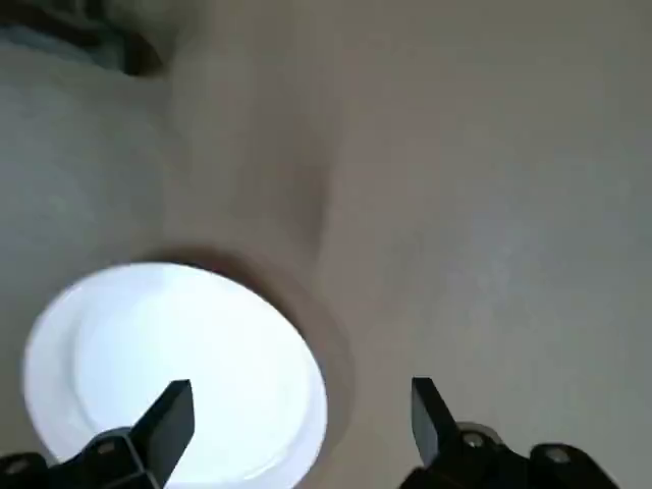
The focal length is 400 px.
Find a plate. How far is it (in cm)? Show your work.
Location: (174, 366)
Edges: (23, 375), (321, 375)
Apparent size = 321 - 23 = 298 px
Actual size ≈ 18.7 cm
Distance from the camera = focal length * actual size / apparent size = 400 * 18.7 / 298 = 25.1 cm
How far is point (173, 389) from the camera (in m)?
0.129
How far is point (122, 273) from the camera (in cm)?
23.3
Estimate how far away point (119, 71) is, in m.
0.195
